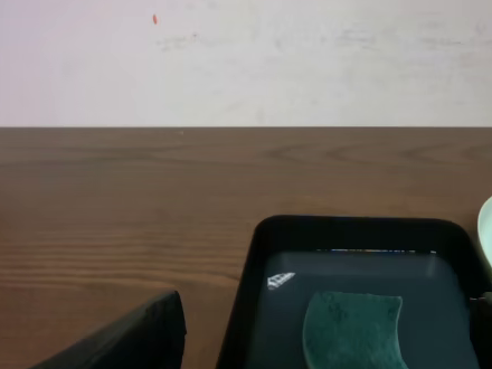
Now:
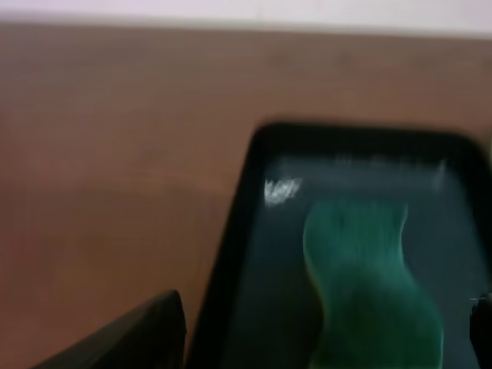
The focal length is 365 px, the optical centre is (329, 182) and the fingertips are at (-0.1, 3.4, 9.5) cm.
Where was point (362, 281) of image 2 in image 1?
out of view
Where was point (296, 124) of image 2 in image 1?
[295, 219]
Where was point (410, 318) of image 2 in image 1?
out of view
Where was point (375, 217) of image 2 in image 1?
[371, 307]
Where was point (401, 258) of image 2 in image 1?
[398, 349]
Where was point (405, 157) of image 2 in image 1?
[398, 245]
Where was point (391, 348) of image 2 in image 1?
out of view
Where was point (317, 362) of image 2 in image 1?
out of view
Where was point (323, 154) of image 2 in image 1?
[320, 246]
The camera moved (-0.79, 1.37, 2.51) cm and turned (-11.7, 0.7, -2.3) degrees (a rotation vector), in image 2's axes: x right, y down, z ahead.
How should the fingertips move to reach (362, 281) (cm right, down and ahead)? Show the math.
In image 1: out of view, so can't triangulate
Estimated depth: about 21.7 cm
Right of the camera = (x - centre x) * depth / focal length = (362 - 329) * 21.7 / 365 = 2.0 cm
Down from the camera = (y - centre y) * depth / focal length = (281 - 182) * 21.7 / 365 = 5.9 cm
From the fingertips = (right, down, depth) - fingertips = (2.0, 5.9, 21.7) - (-0.1, 3.4, 9.5) = (2.1, 2.5, 12.2) cm
Between the fingers? no
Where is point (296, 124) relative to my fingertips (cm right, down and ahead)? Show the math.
In image 1: (295, 219)
Lens distortion: small
Without the rotation = (295, 219) rotated by (11.7, -0.7, 2.3) degrees = (291, 143)
Parallax in y = 143 - 124 = 19 px
Pixels from centre = 143 - 182 = -39 px
Depth = (focal length * move down - pixels from centre * move ahead) / parallax = (365 * 1.37 - (-39) * 2.51) / 19 = (500.05 - (-97.89)) / 19 = 597.94 / 19 = 31.5 cm
Right of the camera = (x - centre x) * depth / focal length = (296 - 329) * 31.5 / 365 = -2.8 cm
Down from the camera = (y - centre y) * depth / focal length = (124 - 182) * 31.5 / 365 = -5.0 cm
From the fingertips = (right, down, depth) - fingertips = (-2.8, -5.0, 31.5) - (-0.1, 3.4, 9.5) = (-2.7, -8.4, 22.0) cm
Between the fingers? no
